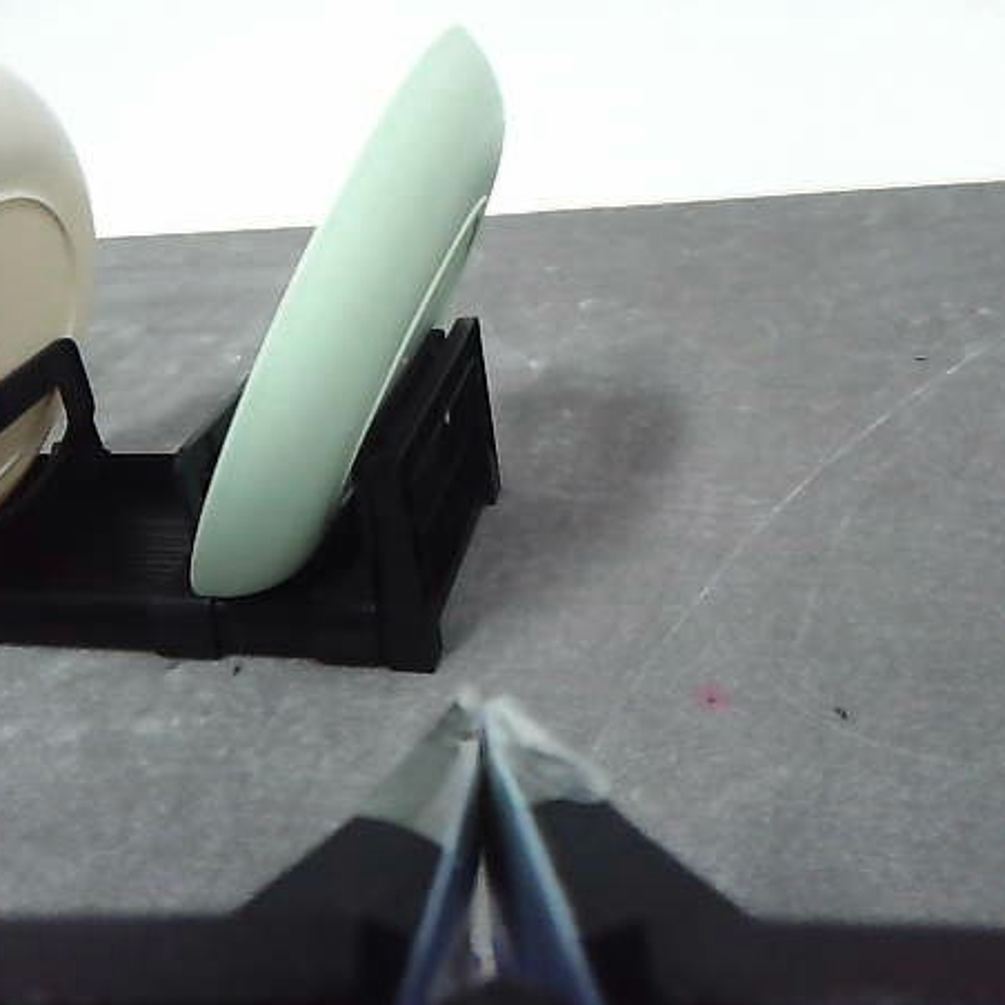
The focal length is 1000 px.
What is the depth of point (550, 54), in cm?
69.2
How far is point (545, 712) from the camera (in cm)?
30.6
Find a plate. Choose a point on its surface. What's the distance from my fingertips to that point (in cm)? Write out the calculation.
Where the fingertips would meet: at (483, 723), depth ≈ 13.4 cm
Plate: at (370, 287), depth ≈ 25.0 cm
Forward = object depth − fingertip depth = 25.0 − 13.4 = 11.6 cm
Right of the fingertips ≈ -2.8 cm
Down from the fingertips ≈ -8.7 cm
Straight-line distance = √(forward² + right² + down²) = √(11.6² + (-2.8)² + (-8.7)²) = 14.8 cm
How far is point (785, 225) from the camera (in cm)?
65.0
